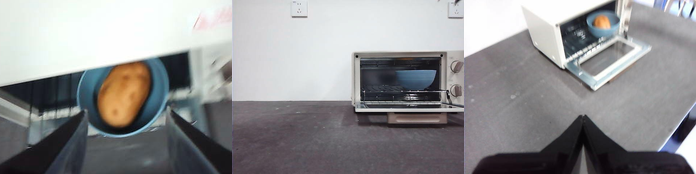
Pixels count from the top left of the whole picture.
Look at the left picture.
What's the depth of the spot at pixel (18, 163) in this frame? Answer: 8.4 cm.
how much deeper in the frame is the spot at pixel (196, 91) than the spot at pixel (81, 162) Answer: 25.8 cm.
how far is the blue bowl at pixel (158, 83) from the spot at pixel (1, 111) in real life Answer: 23.5 cm.
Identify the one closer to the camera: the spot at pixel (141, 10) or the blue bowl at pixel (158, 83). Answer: The spot at pixel (141, 10).
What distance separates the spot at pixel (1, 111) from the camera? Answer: 41.4 cm.
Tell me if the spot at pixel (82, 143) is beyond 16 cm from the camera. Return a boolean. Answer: False
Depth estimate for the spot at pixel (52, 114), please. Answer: 46.5 cm.
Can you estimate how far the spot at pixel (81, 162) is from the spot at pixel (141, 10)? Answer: 23.2 cm.
